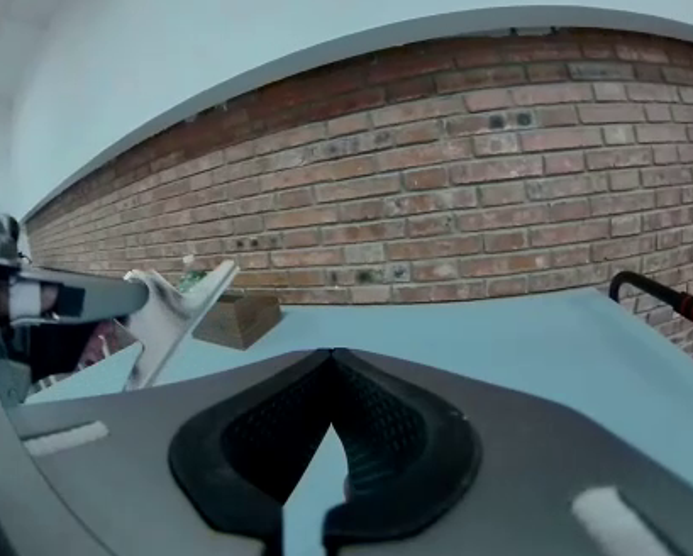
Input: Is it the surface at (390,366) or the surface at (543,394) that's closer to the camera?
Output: The surface at (390,366).
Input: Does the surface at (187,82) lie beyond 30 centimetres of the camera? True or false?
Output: True.
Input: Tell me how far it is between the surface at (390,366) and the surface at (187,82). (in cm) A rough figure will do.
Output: 86 centimetres.
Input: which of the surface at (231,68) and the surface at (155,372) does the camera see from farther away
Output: The surface at (231,68).
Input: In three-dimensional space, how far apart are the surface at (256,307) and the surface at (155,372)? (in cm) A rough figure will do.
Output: 41 centimetres.
